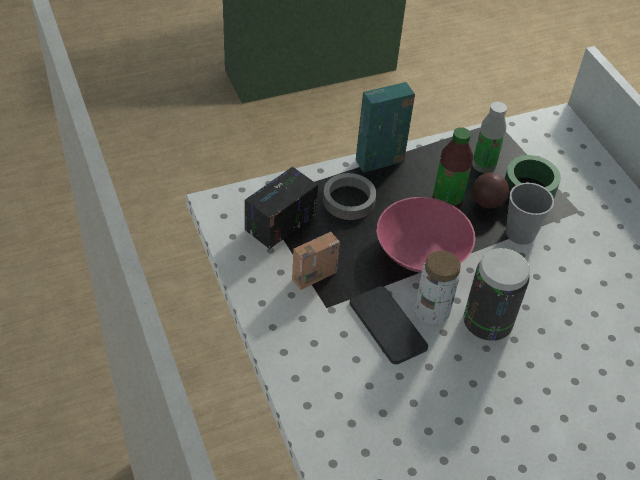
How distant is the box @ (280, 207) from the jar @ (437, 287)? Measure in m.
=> 0.31
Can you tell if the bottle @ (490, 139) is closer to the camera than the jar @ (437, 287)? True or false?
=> False
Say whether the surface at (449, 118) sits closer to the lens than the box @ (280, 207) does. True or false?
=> False
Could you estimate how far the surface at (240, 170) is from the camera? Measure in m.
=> 3.10
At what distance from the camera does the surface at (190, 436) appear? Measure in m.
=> 0.87
